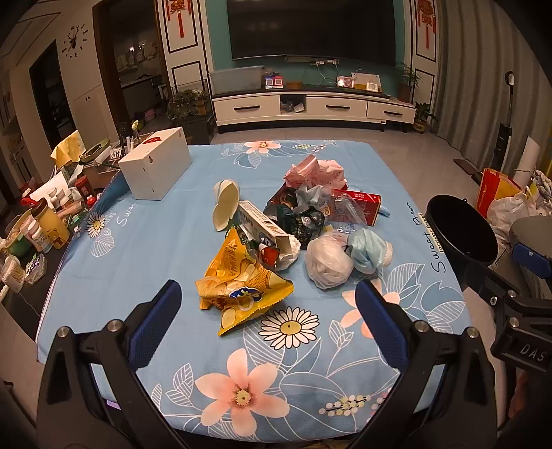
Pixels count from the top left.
Give a pixel on a paper cup, and its distance along the optical axis in inches. Answer: 226,204, 14 inches
Locate a white crumpled bag and estimate the distance from the camera (inches). Answer: 328,261, 10 inches
Find the TV cabinet. Give the pixel, then the depth in inches. Answer: 311,107, 67 inches
Compute the depth of the spot at 94,231 in camera coordinates. No need to be exact. Tell me briefly. Answer: Somewhere near 16 inches.
the depth at the spot at 412,263? No need to be exact. Answer in a sentence. Answer: I'd estimate 11 inches.
